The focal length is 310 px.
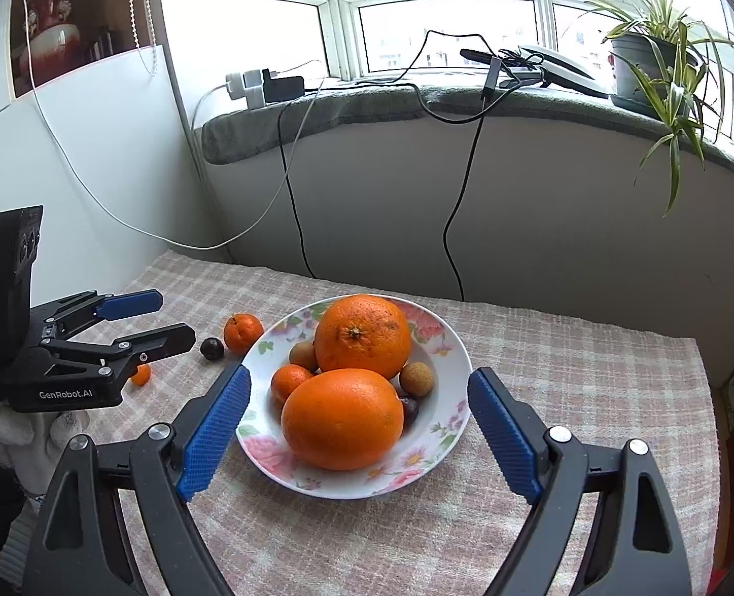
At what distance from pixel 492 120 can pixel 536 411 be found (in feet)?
0.98

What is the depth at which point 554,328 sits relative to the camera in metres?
0.26

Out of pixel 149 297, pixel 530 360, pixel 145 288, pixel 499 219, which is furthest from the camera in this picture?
pixel 145 288

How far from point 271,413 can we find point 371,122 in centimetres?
34.2

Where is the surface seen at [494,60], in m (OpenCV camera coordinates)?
(0.151, -0.271, 0.260)

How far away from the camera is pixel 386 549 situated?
150 mm

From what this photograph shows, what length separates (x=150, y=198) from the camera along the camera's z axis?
445mm

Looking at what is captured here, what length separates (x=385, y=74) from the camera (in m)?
0.90

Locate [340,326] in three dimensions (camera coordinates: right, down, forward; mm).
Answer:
(-19, 20, 218)

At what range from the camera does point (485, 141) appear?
30.8cm

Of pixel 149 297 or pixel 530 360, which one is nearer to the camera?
pixel 149 297

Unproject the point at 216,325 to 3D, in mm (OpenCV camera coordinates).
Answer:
(-173, 33, 329)

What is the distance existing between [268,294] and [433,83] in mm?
331

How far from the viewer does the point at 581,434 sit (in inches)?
7.15

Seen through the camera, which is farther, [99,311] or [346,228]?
[346,228]

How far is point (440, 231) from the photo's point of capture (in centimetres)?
40.4

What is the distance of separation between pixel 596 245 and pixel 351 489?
38.8 centimetres

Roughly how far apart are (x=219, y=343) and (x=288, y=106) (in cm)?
33.0

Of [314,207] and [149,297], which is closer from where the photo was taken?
[149,297]

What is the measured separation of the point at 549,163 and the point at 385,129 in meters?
0.20

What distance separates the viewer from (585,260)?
33.9 cm

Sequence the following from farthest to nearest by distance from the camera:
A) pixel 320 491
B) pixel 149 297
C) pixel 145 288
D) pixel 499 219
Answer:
1. pixel 145 288
2. pixel 499 219
3. pixel 149 297
4. pixel 320 491

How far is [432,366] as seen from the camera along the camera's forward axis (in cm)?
23.5
